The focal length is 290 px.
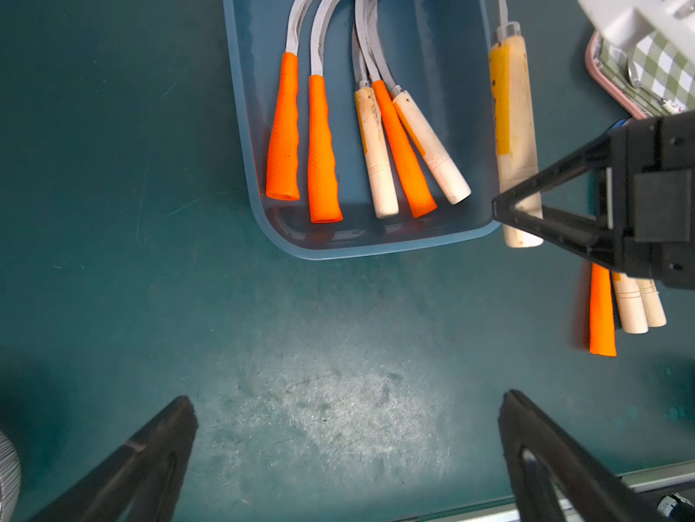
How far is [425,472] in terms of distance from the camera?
0.325 m

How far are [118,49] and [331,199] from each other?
0.241 meters

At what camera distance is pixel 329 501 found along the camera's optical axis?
0.970ft

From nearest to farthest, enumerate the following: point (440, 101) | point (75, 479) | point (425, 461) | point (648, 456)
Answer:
point (75, 479), point (425, 461), point (440, 101), point (648, 456)

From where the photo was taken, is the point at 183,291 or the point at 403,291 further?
the point at 403,291

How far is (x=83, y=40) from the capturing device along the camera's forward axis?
25.8 centimetres

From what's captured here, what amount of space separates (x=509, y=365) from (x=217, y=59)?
458 millimetres

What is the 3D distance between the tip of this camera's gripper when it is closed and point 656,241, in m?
0.148

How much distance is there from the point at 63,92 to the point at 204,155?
0.128 metres

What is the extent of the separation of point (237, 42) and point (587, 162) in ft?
0.821

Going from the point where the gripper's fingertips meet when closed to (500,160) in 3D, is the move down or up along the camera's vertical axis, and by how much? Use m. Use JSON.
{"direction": "up", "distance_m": 0.110}

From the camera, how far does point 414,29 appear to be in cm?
35.0

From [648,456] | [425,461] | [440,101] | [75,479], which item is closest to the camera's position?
[75,479]

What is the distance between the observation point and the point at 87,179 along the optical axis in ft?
0.832

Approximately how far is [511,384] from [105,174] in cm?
48.1

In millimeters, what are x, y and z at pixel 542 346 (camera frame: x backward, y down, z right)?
(-378, 101, 245)

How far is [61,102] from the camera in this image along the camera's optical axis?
0.824 ft

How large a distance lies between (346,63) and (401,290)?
0.248 m

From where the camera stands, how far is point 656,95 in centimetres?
44.0

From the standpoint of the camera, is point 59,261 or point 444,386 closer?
point 59,261

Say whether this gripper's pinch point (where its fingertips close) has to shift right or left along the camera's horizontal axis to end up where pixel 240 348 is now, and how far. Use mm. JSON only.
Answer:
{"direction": "left", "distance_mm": 100}

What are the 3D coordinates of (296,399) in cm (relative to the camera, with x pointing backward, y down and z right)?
(-29.3, 12.9, -5.1)

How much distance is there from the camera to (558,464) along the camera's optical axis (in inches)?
2.90

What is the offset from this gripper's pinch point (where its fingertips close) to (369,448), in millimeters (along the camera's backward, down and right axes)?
(-214, 134, 26)

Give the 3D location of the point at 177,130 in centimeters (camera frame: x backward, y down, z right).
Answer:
(-27.6, -11.9, -16.6)

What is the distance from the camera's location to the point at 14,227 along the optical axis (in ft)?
0.778
